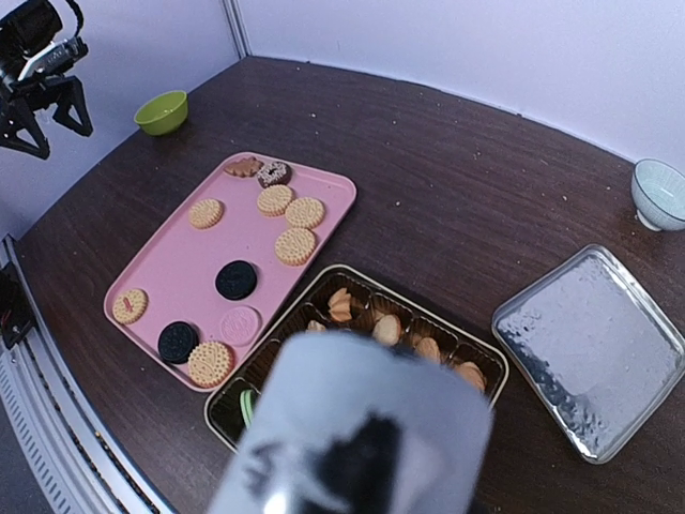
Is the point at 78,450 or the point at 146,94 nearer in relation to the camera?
the point at 78,450

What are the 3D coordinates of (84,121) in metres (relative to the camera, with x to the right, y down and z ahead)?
(-0.354, -0.178, 0.375)

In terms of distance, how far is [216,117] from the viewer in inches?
24.62

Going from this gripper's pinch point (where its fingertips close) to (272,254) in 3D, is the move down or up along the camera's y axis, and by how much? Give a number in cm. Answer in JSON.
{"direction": "up", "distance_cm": 5.5}

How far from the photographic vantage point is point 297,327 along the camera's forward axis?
311 millimetres

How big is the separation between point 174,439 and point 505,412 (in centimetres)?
30.9

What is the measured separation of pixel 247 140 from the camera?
21.96 inches

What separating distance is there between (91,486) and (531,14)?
2.705 feet

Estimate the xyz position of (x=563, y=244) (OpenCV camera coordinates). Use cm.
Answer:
(25.3, -1.1, 37.4)

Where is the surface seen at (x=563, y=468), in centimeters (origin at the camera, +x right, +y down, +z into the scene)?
(18.7, 18.6, 23.8)

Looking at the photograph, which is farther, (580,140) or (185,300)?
(580,140)

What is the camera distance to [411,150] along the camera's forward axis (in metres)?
0.496

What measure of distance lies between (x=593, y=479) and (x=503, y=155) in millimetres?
419

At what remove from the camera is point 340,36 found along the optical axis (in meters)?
0.653

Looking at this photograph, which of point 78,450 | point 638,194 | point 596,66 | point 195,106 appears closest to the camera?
point 78,450

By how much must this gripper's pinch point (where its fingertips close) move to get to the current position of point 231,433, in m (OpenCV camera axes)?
(-0.092, 0.085, 0.158)

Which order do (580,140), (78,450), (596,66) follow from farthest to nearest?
(580,140)
(596,66)
(78,450)

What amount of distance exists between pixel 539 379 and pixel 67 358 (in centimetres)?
53.5

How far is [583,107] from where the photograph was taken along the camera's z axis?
467 millimetres

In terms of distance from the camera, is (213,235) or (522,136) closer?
(213,235)

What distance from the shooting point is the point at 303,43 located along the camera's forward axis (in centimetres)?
71.7

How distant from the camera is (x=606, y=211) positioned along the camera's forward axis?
39.4 cm

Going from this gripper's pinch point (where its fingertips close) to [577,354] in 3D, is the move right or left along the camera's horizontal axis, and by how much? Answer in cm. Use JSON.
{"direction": "right", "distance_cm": 22.1}

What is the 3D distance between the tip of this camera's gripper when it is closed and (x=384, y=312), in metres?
0.225

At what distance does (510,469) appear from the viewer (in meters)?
0.249

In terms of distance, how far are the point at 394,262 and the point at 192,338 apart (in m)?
0.227

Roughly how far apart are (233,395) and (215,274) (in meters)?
0.168
